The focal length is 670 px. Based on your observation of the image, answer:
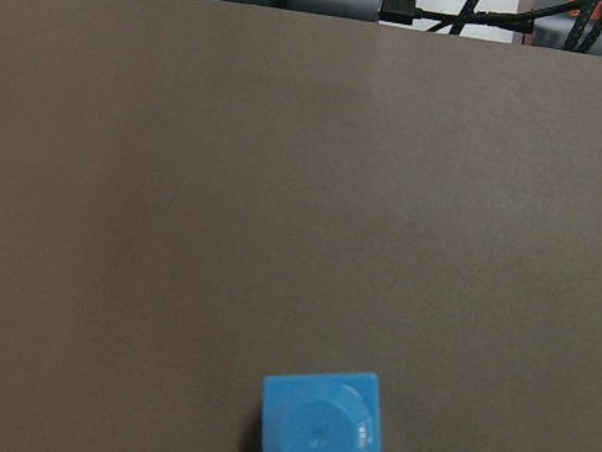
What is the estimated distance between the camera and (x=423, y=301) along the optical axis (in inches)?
8.96

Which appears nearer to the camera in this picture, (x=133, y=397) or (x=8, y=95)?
(x=133, y=397)

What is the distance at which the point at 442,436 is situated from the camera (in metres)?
0.216

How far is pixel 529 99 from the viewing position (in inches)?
9.64

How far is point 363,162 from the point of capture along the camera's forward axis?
0.795 feet

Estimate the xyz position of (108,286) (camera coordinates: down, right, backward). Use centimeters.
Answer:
(2.0, -6.4, -23.6)

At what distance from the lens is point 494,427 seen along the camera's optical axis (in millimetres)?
215

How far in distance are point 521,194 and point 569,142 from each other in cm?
2.8

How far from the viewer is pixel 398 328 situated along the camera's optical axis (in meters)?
0.226

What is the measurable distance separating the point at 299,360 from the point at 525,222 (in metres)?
0.092

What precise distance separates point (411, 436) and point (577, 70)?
148mm

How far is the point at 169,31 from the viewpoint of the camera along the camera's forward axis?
26.1 cm

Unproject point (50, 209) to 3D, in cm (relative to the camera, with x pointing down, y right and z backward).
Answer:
(-0.6, -8.7, -24.4)

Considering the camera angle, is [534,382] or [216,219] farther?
[216,219]

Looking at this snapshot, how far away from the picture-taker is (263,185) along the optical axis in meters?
0.242

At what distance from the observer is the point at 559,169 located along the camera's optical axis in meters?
0.237

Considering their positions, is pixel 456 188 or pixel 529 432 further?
pixel 456 188

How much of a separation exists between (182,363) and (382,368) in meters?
0.065

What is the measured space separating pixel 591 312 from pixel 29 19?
23.4 centimetres

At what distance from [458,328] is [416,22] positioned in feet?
0.642

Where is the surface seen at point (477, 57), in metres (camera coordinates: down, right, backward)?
(-0.065, 0.068, -0.251)
